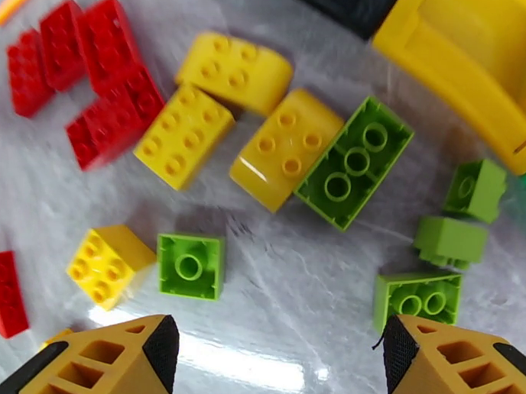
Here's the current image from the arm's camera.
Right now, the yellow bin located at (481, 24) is 23.8 cm from the gripper tips.
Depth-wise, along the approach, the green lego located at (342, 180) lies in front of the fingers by 8.1 cm.
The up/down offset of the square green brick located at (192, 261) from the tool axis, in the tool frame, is 2.9 cm down.
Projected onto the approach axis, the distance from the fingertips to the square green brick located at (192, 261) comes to 6.3 cm.
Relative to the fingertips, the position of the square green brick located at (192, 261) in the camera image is higher.
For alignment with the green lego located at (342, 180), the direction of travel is right.
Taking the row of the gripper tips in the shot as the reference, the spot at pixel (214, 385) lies below it.
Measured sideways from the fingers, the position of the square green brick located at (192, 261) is 4.6 cm left.
